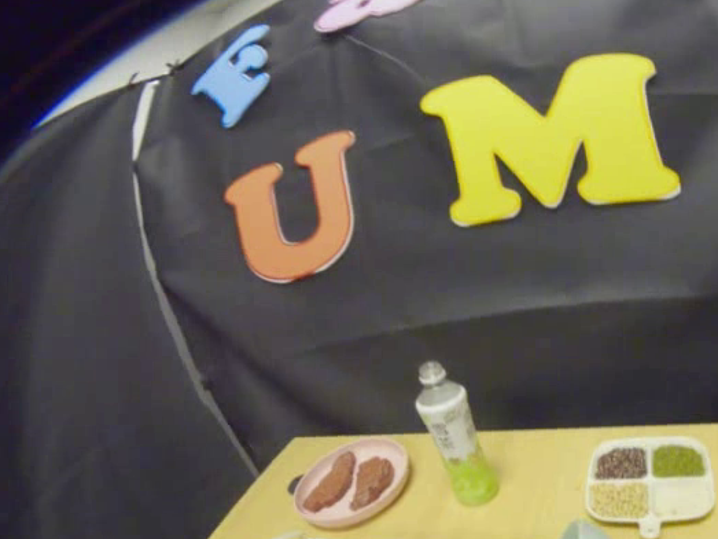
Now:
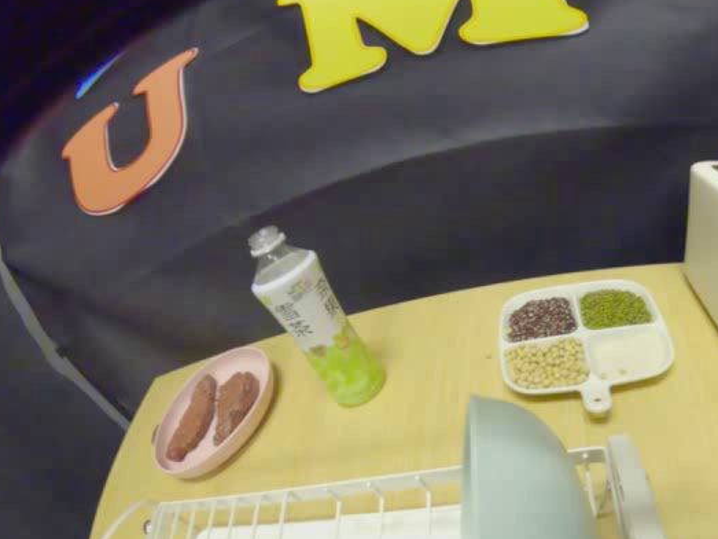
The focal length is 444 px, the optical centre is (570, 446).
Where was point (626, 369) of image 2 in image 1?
[677, 510]
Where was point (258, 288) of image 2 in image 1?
[422, 407]
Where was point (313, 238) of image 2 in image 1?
[455, 362]
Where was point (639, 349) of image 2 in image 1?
[689, 496]
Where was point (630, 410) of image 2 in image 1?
out of view
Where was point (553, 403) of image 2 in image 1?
[619, 528]
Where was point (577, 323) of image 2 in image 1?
[647, 471]
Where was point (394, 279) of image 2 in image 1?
[516, 410]
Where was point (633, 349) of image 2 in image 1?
[685, 495]
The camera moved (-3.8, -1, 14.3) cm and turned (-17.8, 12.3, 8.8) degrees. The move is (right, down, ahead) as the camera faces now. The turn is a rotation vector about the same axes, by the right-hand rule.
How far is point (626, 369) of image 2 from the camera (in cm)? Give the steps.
In image 1: (677, 510)
Lens distortion: too large to triangulate
Estimated depth ≈ 40.2 cm
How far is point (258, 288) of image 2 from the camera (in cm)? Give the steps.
In image 1: (422, 407)
Lens distortion: too large to triangulate
Estimated depth ≈ 26.0 cm
